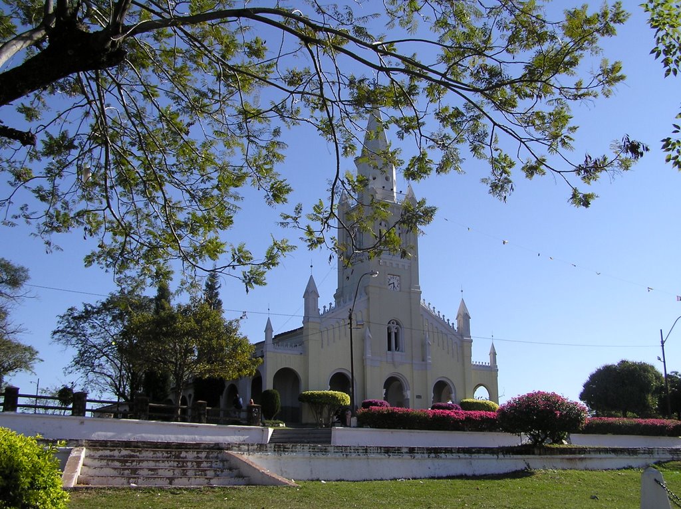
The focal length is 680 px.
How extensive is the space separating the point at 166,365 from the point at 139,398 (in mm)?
6598

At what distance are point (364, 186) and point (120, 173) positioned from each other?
3801mm

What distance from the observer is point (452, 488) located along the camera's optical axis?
511 inches

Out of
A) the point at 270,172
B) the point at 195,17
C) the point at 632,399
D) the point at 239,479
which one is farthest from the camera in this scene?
the point at 632,399

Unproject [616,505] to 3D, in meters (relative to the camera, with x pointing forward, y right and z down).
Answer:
(12.03, 4.90, 4.46)

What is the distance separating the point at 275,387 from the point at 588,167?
105ft

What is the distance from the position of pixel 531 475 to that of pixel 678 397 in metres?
36.5

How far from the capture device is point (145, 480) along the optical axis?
39.4ft

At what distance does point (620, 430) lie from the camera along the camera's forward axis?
2672 centimetres

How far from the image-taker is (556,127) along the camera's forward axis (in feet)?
27.0

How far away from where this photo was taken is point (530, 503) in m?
11.6

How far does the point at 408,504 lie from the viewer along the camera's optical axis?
35.0ft

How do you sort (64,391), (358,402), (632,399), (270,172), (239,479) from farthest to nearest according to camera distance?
(632,399)
(358,402)
(64,391)
(239,479)
(270,172)

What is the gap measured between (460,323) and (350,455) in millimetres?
28926

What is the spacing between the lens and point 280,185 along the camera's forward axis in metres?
9.86

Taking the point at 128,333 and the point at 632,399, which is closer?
the point at 128,333

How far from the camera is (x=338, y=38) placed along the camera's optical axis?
8633mm

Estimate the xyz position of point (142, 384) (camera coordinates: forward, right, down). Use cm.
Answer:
(3288, -961, 632)

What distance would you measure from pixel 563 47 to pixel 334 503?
7.27 m

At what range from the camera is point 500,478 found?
15.5 m

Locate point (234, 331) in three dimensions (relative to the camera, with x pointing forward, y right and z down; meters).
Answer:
(26.41, -4.14, 3.00)

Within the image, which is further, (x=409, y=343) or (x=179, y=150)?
(x=409, y=343)

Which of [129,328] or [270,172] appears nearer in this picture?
[270,172]
